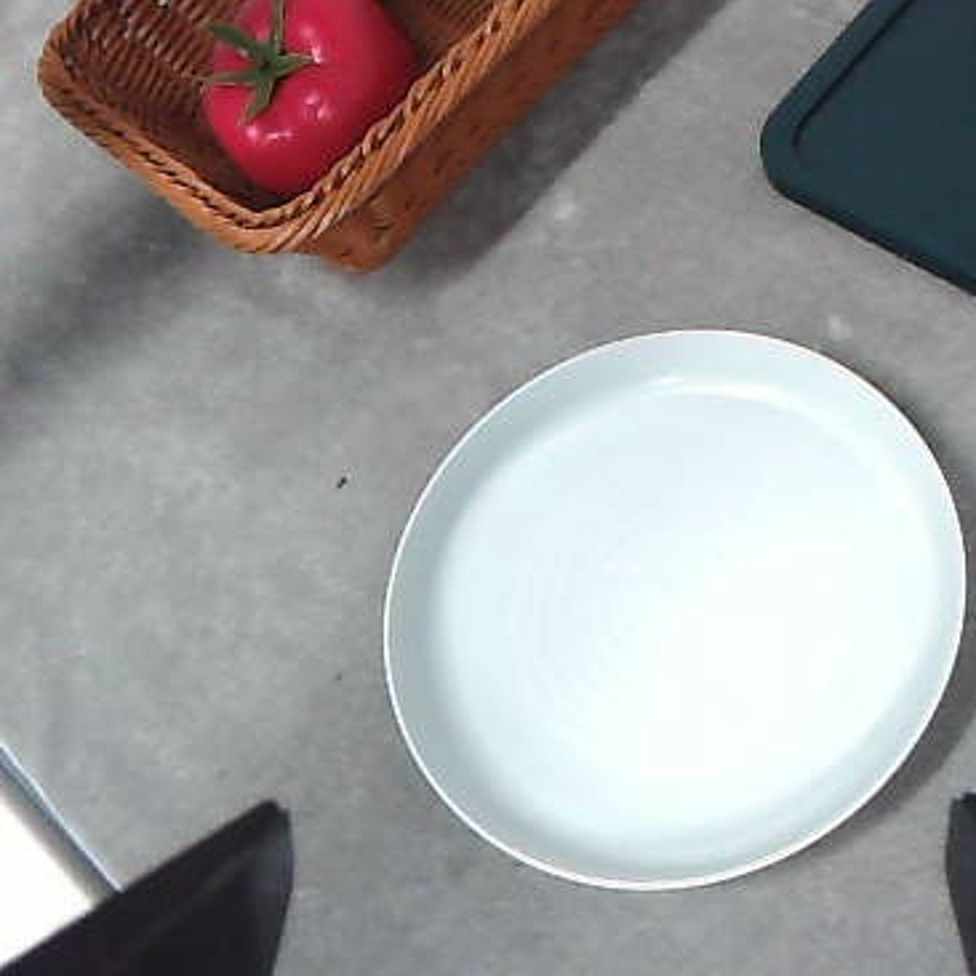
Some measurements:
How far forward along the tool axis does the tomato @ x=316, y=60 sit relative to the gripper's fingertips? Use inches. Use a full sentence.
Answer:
In the pointing direction, the distance still to close between the jaws and the tomato @ x=316, y=60 is 15.2 in.
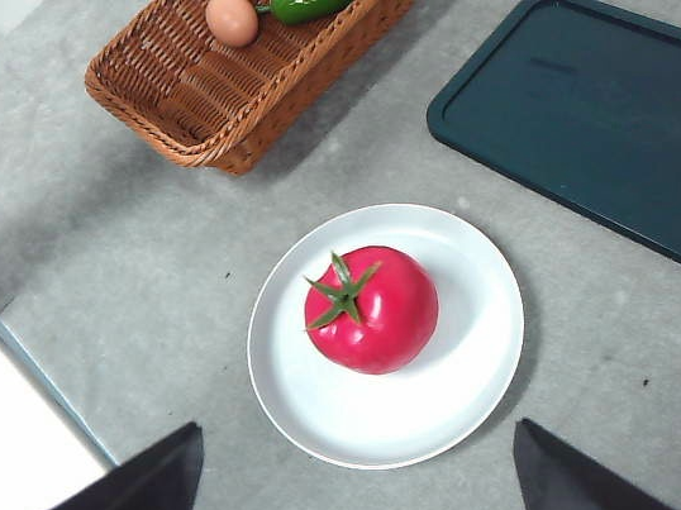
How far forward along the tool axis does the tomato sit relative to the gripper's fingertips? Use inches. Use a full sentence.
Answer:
In the pointing direction, the distance still to close between the jaws and the tomato is 8.0 in.
